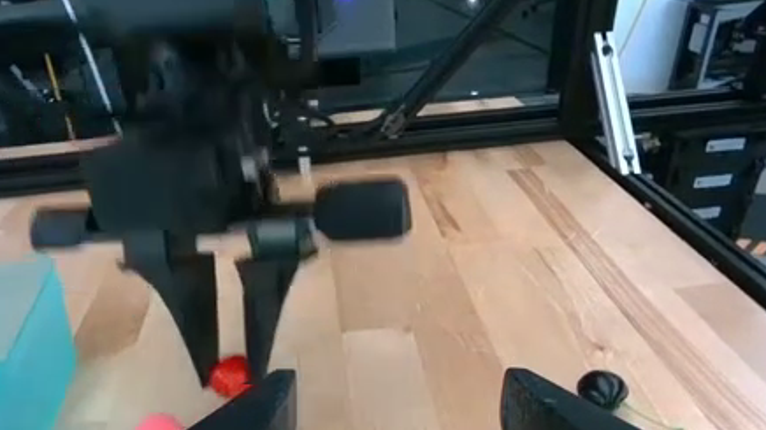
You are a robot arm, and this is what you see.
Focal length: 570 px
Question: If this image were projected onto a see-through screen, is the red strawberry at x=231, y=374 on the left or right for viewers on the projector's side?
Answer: Left

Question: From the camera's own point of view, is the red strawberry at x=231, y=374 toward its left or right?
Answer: Left

